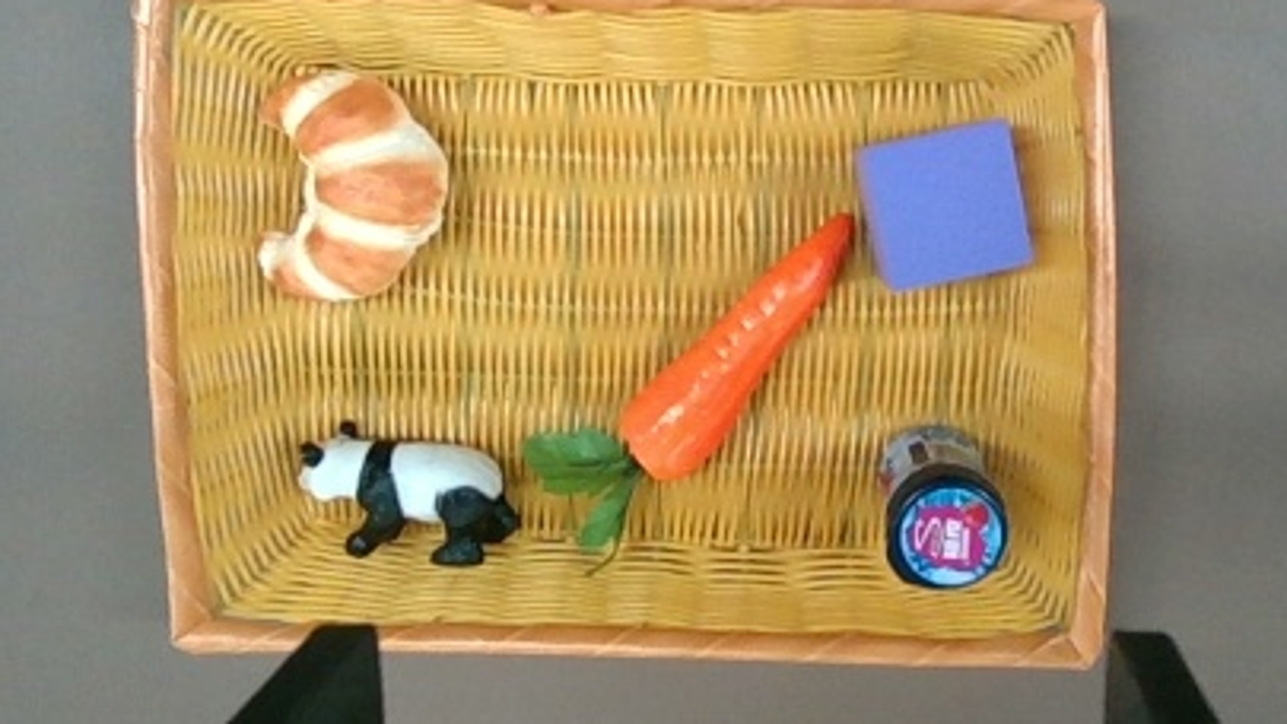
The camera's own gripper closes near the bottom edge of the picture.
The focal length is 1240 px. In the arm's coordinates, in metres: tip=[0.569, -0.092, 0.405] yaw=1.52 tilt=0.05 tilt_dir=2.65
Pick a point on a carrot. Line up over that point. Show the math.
Carrot: pixel (738, 347)
Where the gripper would land: (781, 342)
Offset right in the image ≈ -0.019 m
Offset up in the image ≈ -0.001 m
Image right, in the arm's axes = (cos(yaw), sin(yaw)) = (cos(1.52), sin(1.52)) = (0.051, 0.999)
Image up, in the arm's axes = (-sin(yaw), cos(yaw)) = (-0.999, 0.051)
Move = offset right × image right + offset up × image up = -0.019 × (0.051, 0.999) + (-0.001) × (-0.999, 0.051) = (0.000, -0.019) m
Target = tip + move = (0.569, -0.092) + (0.000, -0.019) = (0.569, -0.111) m
Length of the move = √(0.000² + (-0.019)²) = 0.019 m
Lined up before the move (within 0.02 m)? 0.019 < 0.02, so yes
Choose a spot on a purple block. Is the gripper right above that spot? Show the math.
Purple block: pixel (945, 204)
Where the gripper would land: (781, 342)
Offset right in the image ≈ 0.068 m
Offset up in the image ≈ 0.061 m
Image right, in the arm's axes = (cos(yaw), sin(yaw)) = (cos(1.52), sin(1.52)) = (0.051, 0.999)
Image up, in the arm's axes = (-sin(yaw), cos(yaw)) = (-0.999, 0.051)
Move = offset right × image right + offset up × image up = 0.068 × (0.051, 0.999) + 0.061 × (-0.999, 0.051) = (-0.057, 0.071) m
Target = tip + move = (0.569, -0.092) + (-0.057, 0.071) = (0.512, -0.021) m
Length of the move = √((-0.057)² + 0.071²) = 0.091 m
Lined up (within 0.02 m)? 0.091 ≥ 0.02, so no
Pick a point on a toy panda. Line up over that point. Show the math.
Toy panda: pixel (414, 487)
Where the gripper would land: (781, 342)
Offset right in the image ≈ -0.162 m
Offset up in the image ≈ -0.059 m
Image right, in the arm's axes = (cos(yaw), sin(yaw)) = (cos(1.52), sin(1.52)) = (0.051, 0.999)
Image up, in the arm's axes = (-sin(yaw), cos(yaw)) = (-0.999, 0.051)
Move = offset right × image right + offset up × image up = -0.162 × (0.051, 0.999) + (-0.059) × (-0.999, 0.051) = (0.051, -0.165) m
Target = tip + move = (0.569, -0.092) + (0.051, -0.165) = (0.620, -0.257) m
Length of the move = √(0.051² + (-0.165)²) = 0.173 m
Lined up before the move (within 0.02 m)? 0.173 ≥ 0.02, so no
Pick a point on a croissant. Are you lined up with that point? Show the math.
Croissant: pixel (351, 185)
Where the gripper would land: (781, 342)
Offset right in the image ≈ -0.176 m
Offset up in the image ≈ 0.073 m
Image right, in the arm's axes = (cos(yaw), sin(yaw)) = (cos(1.52), sin(1.52)) = (0.051, 0.999)
Image up, in the arm's axes = (-sin(yaw), cos(yaw)) = (-0.999, 0.051)
Move = offset right × image right + offset up × image up = -0.176 × (0.051, 0.999) + 0.073 × (-0.999, 0.051) = (-0.082, -0.172) m
Target = tip + move = (0.569, -0.092) + (-0.082, -0.172) = (0.487, -0.264) m
Length of the move = √((-0.082)² + (-0.172)²) = 0.191 m
Lined up (within 0.02 m)? 0.191 ≥ 0.02, so no
